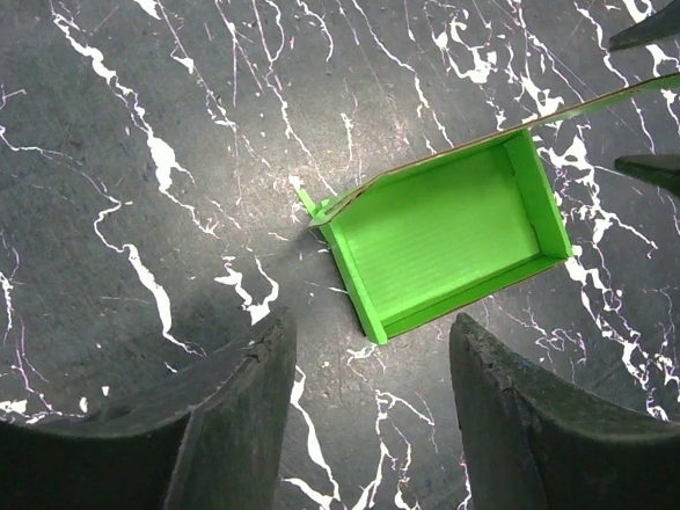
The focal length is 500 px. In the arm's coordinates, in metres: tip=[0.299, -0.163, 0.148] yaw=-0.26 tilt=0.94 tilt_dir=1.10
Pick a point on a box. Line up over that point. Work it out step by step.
Box: at (447, 230)
Spot straight below the gripper: (307, 295)
Gap right in the picture ≈ 0.083 m
Gap up in the picture ≈ 0.038 m
Picture right, in the arm's axes = (cos(yaw), sin(yaw)) = (cos(-0.26), sin(-0.26)) = (0.966, -0.257)
Picture up, in the arm's axes = (-sin(yaw), cos(yaw)) = (0.257, 0.966)
Move = gap right × picture right + gap up × picture up = 0.083 × (0.966, -0.257) + 0.038 × (0.257, 0.966) = (0.090, 0.015) m
Goal = tip + move = (0.299, -0.163) + (0.090, 0.015) = (0.389, -0.148) m
Distance to move = √(0.090² + 0.015²) = 0.091 m
Lined up already (within 0.02 m)? 0.091 ≥ 0.02, so no
